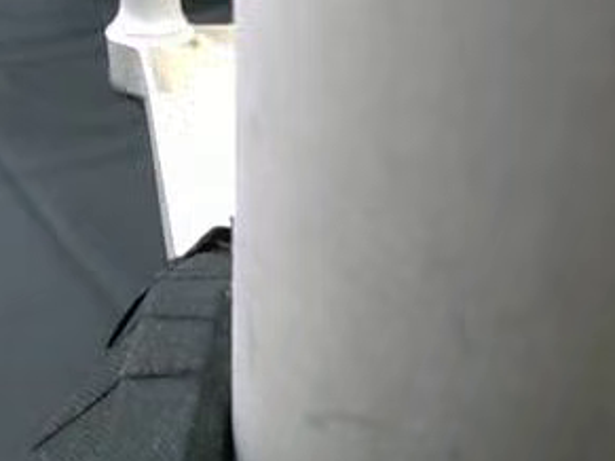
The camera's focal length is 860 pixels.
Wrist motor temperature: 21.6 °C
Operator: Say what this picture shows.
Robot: A blurry close-up of a big pale surface blocking much of the view, with a white object and a dark ridged piece beside it against a dark grey background.
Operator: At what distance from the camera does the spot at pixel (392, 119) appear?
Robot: Around 5.4 centimetres.
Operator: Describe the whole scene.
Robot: A large, smooth, pale grey surface fills the right side of the view, very close to the camera. To its left are a bright white object with a rounded part at the top and a dark, ridged piece near the bottom. Behind them is a dark grey surface with faint creases.
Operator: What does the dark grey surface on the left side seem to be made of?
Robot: Fabric, by the look of it
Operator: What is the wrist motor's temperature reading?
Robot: 21.6 °C
